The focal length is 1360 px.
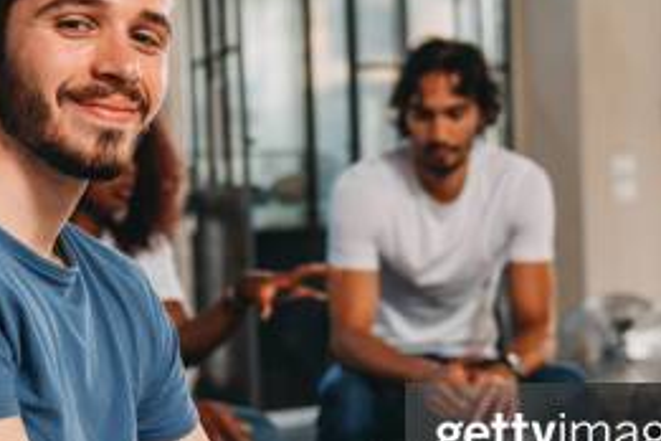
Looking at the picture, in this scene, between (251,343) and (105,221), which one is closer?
(105,221)

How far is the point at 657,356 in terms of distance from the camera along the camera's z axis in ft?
17.2

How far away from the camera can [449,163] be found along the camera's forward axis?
126 inches

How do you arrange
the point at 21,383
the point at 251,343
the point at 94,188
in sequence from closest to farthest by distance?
the point at 21,383, the point at 94,188, the point at 251,343

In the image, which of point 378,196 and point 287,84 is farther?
point 287,84

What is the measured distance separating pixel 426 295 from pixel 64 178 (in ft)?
6.75

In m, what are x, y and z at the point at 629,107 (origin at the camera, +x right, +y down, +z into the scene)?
(1.30, -0.49, 6.02)

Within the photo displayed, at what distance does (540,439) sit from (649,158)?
11.0 feet

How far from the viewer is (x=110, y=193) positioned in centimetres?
282

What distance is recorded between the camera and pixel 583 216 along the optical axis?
589cm

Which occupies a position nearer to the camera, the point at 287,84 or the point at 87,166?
the point at 87,166

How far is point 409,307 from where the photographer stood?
10.9ft

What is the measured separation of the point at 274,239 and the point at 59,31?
469 centimetres

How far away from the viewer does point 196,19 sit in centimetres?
534

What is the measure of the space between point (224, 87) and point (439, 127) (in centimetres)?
211

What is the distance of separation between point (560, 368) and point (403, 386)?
13.9 inches

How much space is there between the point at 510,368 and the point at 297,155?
3215mm

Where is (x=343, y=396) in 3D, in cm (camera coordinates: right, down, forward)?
(3, 40, 307)

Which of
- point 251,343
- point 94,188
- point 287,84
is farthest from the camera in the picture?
point 287,84

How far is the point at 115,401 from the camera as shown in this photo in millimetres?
1323

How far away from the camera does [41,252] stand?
131 centimetres

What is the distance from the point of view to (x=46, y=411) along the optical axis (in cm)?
120

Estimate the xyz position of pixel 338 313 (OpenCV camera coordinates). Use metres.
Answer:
(0.02, 0.22, 3.17)
